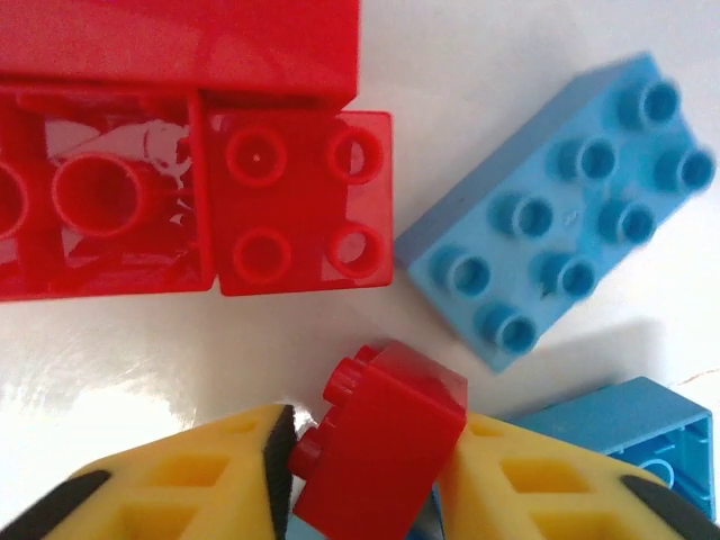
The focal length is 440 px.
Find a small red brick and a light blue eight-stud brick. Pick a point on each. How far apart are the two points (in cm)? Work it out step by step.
Small red brick: at (392, 411), depth ≈ 7.5 cm
Light blue eight-stud brick: at (563, 208), depth ≈ 8.8 cm
Difference across the image ≈ 5.1 cm
Depth difference = 8.8 - 7.5 = 1.3 cm
Total distance = sqrt(difference across the image^2 + depth difference^2) = sqrt(5.1^2 + 1.3^2) = 5.3 cm
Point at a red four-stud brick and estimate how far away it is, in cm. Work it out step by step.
Location: (298, 203)
Edge pixels: (299, 110), (299, 291)
Apparent size = 291 - 110 = 181 px
True size ≈ 3.1 cm
Distance = focal length * true size / apparent size = 440 * 3.1 / 181 = 7.5 cm
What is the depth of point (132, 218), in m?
0.067
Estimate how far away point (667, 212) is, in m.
0.092
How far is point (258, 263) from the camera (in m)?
0.077
